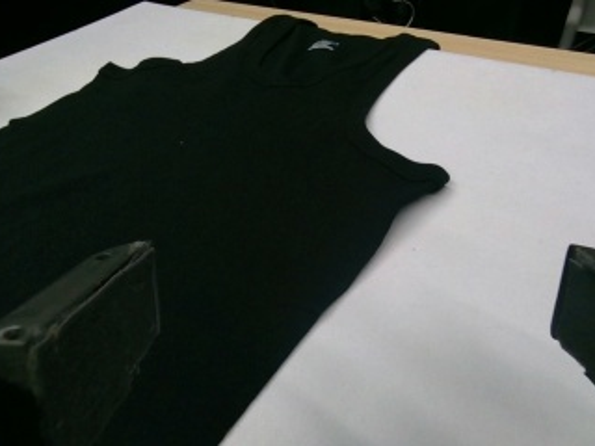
Find the depth of the spot at pixel (569,417). Use millimetres.
=> 148 mm.
How far is the spot at pixel (277,368) from me, looking through this camera, in millimetres?
=> 179 mm.
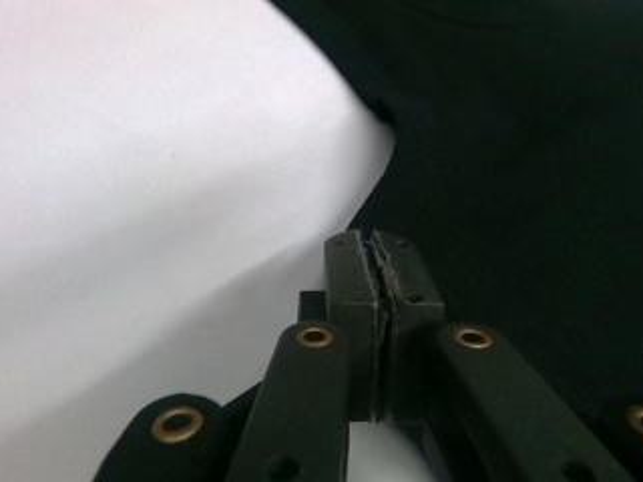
Find the depth of the spot at pixel (216,274). Use millimetres.
=> 123 mm.
How far is the spot at pixel (471,155) from me, looking through this camera, in millimetres?
=> 159 mm.
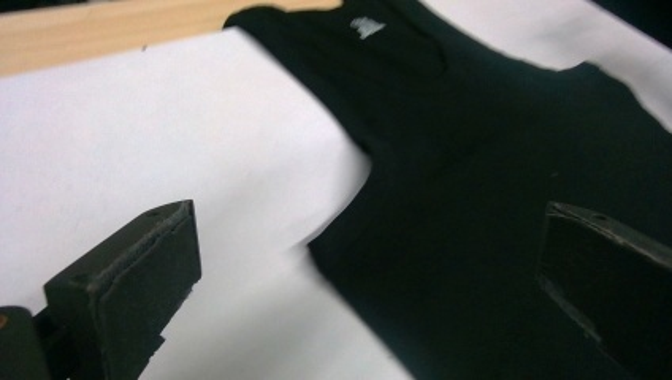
Find the depth of the spot at pixel (210,72). Use millimetres.
=> 239 mm.
How far is the spot at pixel (305,360) from me, looking through this camera, in millimetres?
=> 150 mm.
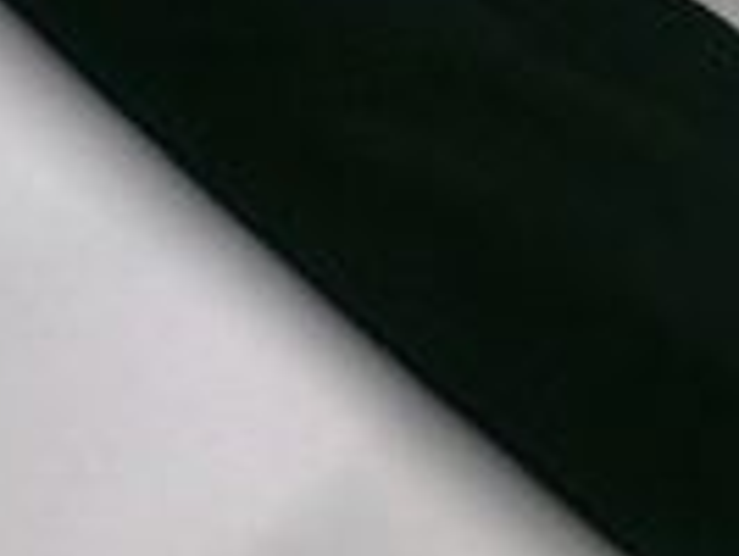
Find the depth of the spot at pixel (347,525). Use millimetres.
=> 197 mm.
How far is the spot at pixel (508,530) from me, looking through this camera, in millimetres?
=> 210 mm.
